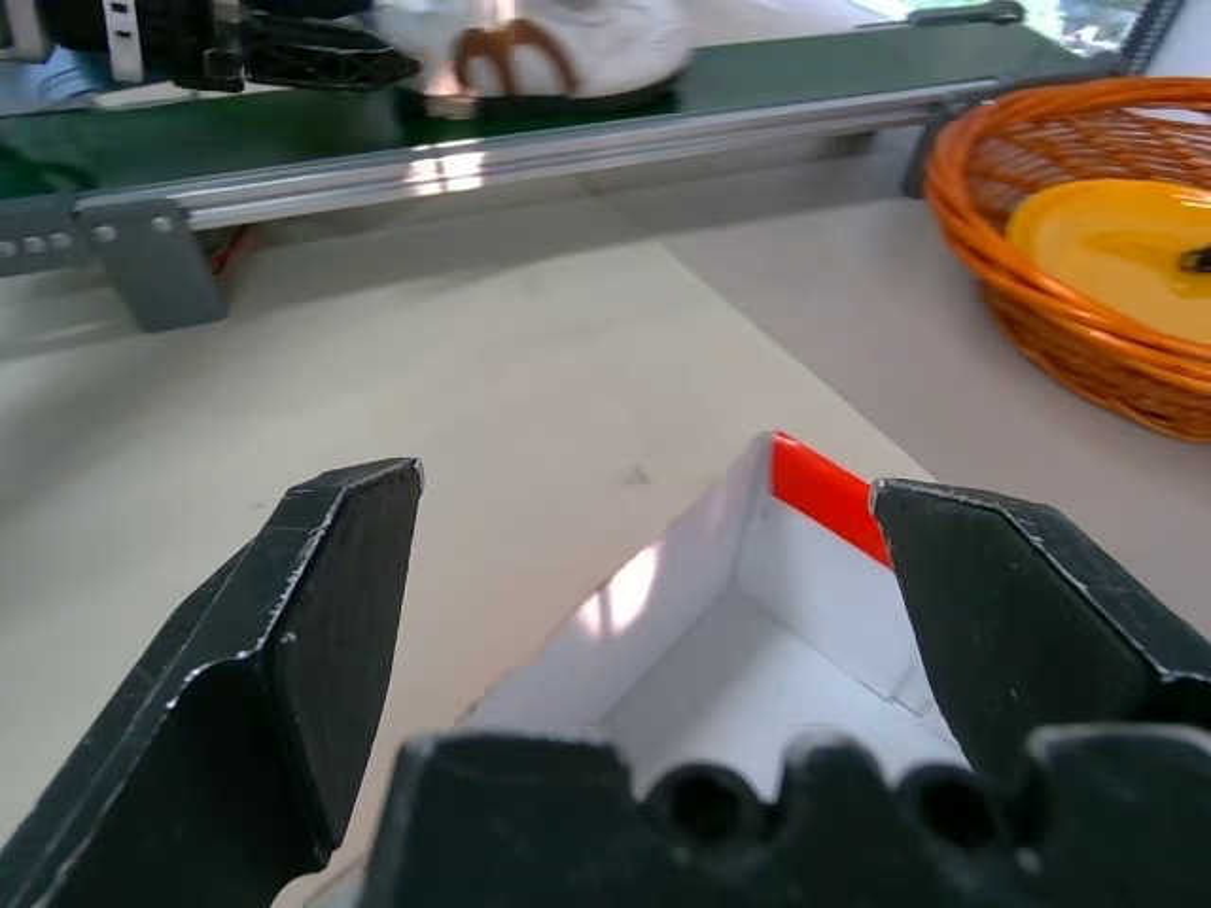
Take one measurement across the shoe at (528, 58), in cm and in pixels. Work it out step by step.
Real size ≈ 14.1 cm
Endpoints: (413, 58), (689, 58)
Apparent size = 689 - 413 = 276 px
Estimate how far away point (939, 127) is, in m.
0.423
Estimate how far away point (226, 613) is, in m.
0.062
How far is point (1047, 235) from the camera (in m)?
0.393
